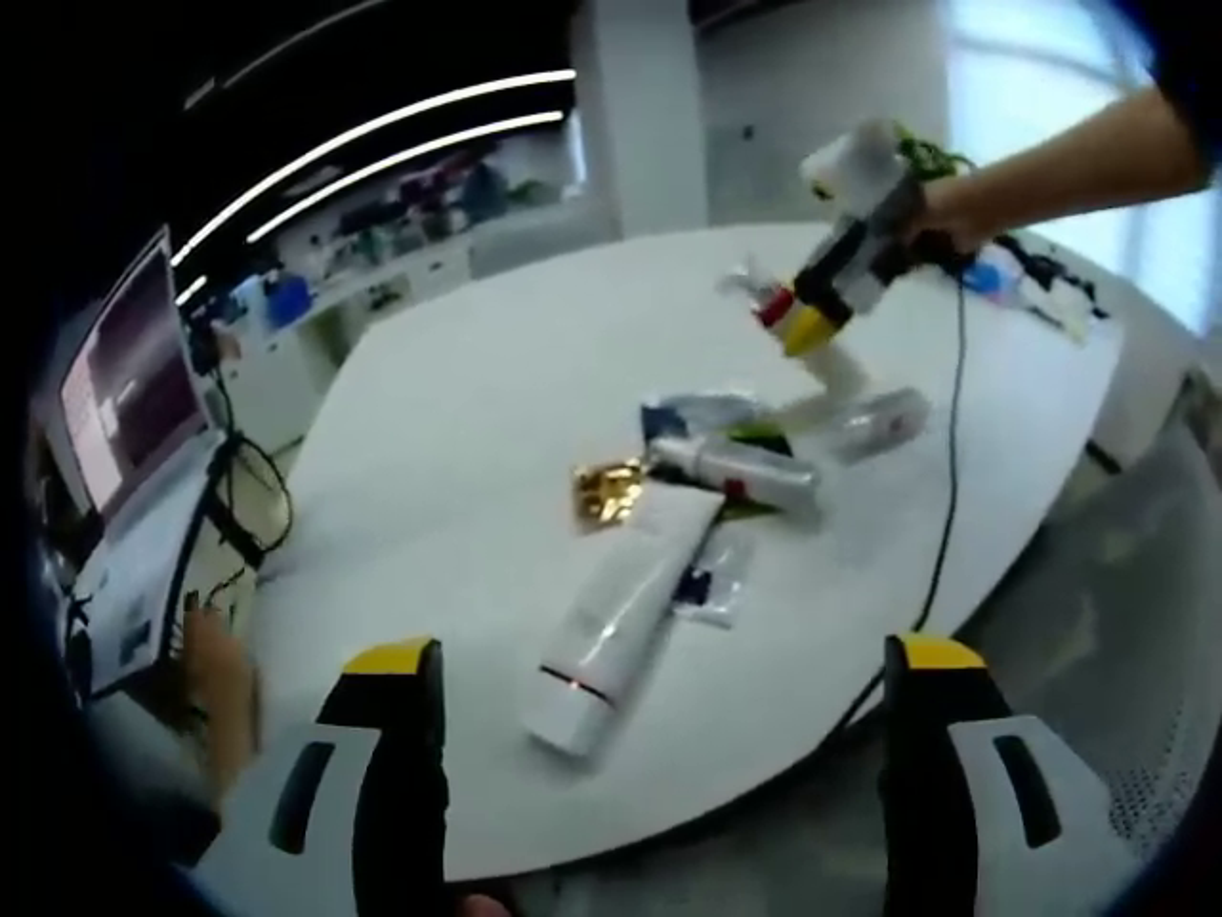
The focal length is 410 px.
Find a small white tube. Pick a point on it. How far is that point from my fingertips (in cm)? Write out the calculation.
Where the fingertips would meet: pixel (641, 626), depth ≈ 12.4 cm
Small white tube: pixel (596, 654), depth ≈ 18.6 cm
Forward = object depth - fingertip depth = 18.6 - 12.4 = 6.2 cm
Right of the fingertips ≈ -2.4 cm
Down from the fingertips ≈ 4.1 cm
Total distance = √(forward² + right² + down²) = √(6.2² + (-2.4)² + 4.1²) = 7.8 cm
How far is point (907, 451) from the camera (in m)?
0.303
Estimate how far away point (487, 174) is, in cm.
304.5
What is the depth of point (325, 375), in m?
2.059
